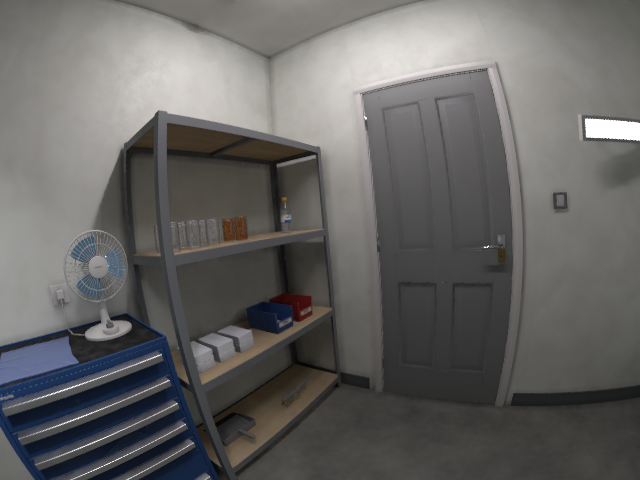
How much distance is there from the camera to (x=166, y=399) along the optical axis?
2.521 ft

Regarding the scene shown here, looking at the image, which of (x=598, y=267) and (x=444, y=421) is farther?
(x=444, y=421)

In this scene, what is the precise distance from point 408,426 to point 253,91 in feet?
8.06

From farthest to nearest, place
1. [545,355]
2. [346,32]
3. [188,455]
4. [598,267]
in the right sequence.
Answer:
[346,32]
[545,355]
[598,267]
[188,455]

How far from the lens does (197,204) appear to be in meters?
1.46

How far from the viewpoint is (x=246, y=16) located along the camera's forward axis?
1.35m

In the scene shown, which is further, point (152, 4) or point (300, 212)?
point (300, 212)

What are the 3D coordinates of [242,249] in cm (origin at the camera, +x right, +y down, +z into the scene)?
(-33.8, 4.1, 118.8)

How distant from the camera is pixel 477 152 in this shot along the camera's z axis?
1.28 m

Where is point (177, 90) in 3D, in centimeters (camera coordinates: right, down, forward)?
(-81.7, -85.7, 130.0)

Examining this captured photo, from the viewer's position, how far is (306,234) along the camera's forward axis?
1.59 m

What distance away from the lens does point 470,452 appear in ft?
3.28

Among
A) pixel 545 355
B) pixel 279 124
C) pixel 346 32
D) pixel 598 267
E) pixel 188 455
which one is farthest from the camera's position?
pixel 279 124

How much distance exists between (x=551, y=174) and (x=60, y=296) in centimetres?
235.0

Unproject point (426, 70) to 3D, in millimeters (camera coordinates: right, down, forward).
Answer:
(613, -976, 1324)

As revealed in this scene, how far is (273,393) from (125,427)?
1216 millimetres

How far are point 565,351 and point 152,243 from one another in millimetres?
2325

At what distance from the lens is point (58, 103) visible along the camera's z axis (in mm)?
746

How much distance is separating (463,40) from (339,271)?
1.67 meters

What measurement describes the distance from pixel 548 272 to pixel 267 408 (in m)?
1.82

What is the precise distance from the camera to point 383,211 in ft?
5.29

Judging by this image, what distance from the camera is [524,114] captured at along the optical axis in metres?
1.09

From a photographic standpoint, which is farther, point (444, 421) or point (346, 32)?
point (346, 32)
